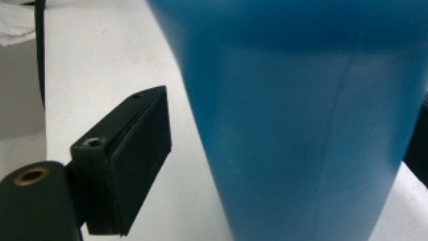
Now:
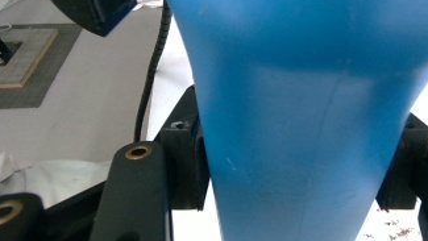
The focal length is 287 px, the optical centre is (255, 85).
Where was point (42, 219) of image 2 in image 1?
on the gripper
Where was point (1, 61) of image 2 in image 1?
out of view
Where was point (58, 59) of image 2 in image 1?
out of view
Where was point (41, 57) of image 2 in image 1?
out of view
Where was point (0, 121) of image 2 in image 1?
out of view
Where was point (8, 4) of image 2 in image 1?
out of view
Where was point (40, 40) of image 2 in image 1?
out of view
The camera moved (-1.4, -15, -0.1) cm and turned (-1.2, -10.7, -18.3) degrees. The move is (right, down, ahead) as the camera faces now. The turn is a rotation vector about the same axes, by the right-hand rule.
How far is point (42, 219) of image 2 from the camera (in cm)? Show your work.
Match in image 1: it moves with the camera, so can't triangulate
Depth ≈ 5.6 cm
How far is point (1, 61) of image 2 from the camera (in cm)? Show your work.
Match in image 1: out of view, so can't triangulate
Depth ≈ 129.0 cm
